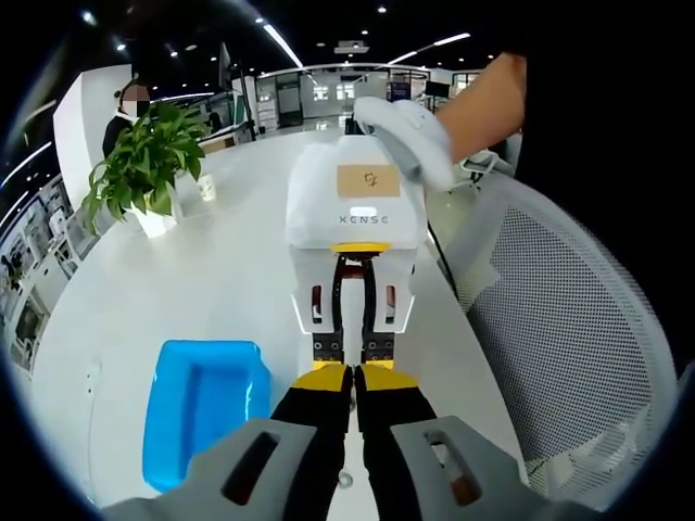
Q1. Please verify whether the lens is less than 40 centimetres from point x=227, y=350. Write 1 for yes and 0 for no.
A1. 1

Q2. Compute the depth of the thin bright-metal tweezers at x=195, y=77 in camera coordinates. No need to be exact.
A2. No thin bright-metal tweezers in view, so I can't say.

Q3. Any container in view? Write 1 for yes and 0 for no.
A3. 1

Q4. I want to know how far point x=248, y=167 is from the camera. No need to be exact.
A4. 81 centimetres.

